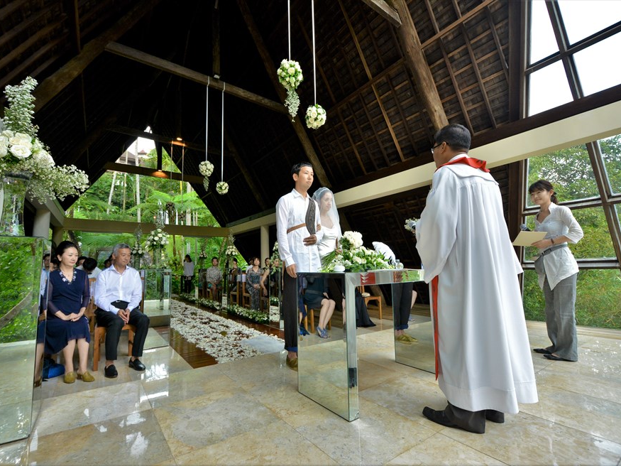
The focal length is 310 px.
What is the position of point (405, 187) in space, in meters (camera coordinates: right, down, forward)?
(2.08, -1.01, 6.89)

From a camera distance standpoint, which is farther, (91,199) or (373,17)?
(91,199)

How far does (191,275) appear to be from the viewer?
11.8 meters

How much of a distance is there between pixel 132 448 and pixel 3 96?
5302 mm

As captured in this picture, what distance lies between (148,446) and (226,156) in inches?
453

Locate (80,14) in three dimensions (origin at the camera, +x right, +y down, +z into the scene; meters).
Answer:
(-3.55, -3.36, 4.69)

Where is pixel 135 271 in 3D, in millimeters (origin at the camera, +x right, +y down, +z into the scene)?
(-2060, 455, 3602)

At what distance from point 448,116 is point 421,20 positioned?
1.73 meters

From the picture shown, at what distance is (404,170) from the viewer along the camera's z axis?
6.96m

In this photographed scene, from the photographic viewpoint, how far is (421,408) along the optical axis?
204 cm

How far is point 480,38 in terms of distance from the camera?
16.5 ft

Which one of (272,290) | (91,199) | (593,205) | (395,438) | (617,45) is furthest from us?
(91,199)

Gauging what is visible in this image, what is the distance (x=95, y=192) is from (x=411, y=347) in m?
25.4

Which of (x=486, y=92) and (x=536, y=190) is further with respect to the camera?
(x=486, y=92)

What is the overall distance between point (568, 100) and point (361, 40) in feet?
12.4

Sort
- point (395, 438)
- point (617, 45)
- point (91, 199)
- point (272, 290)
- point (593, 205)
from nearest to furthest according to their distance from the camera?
point (395, 438)
point (617, 45)
point (593, 205)
point (272, 290)
point (91, 199)

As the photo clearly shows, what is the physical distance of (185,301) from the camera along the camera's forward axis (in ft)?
34.3

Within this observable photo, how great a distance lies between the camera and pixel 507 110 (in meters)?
5.37

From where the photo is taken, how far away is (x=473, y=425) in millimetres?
1730

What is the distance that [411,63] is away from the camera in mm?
5618

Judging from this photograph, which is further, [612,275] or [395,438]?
[612,275]

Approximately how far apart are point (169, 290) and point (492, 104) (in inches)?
242

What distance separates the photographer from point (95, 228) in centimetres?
1215
